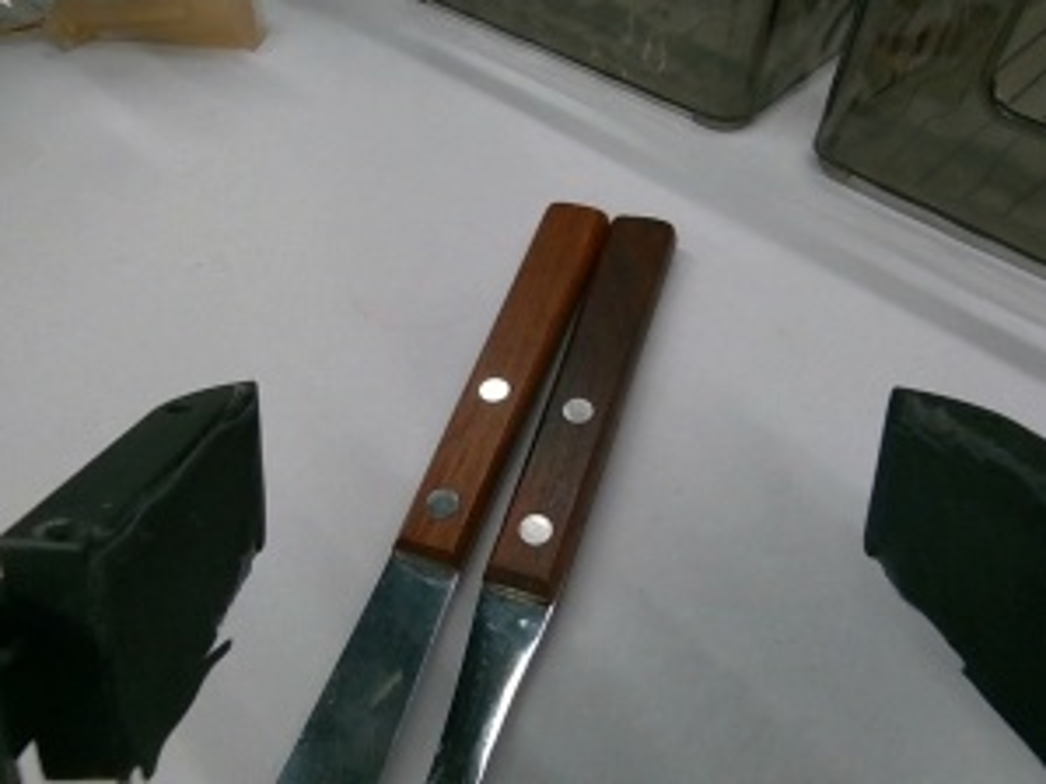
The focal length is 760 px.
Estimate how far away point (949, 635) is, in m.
0.082
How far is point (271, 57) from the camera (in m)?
0.265
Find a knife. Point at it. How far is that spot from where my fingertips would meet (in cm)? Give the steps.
Where the fingertips would meet: pixel (549, 408), depth ≈ 11.2 cm
Knife: pixel (344, 747), depth ≈ 11.4 cm
Forward = object depth - fingertip depth = 11.4 - 11.2 = 0.2 cm
Right of the fingertips ≈ -3.1 cm
Down from the fingertips ≈ 5.1 cm
Total distance = √(forward² + right² + down²) = √(0.2² + (-3.1)² + 5.1²) = 6.0 cm
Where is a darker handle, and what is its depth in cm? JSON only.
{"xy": [533, 551], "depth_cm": 12.9}
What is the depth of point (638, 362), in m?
0.162
